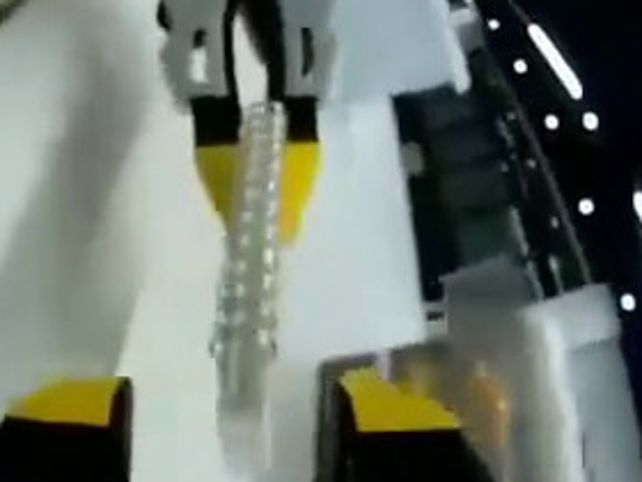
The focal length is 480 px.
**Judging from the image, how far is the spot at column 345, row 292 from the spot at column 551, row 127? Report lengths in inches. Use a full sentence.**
The 3D distance between the spot at column 345, row 292 and the spot at column 551, row 127 comes to 222.2 inches.

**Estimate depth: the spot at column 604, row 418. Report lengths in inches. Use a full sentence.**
The spot at column 604, row 418 is at a depth of 168.2 inches.

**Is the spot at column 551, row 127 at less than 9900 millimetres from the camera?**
yes

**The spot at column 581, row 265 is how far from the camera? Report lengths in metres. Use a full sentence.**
The depth of the spot at column 581, row 265 is 4.979 metres.

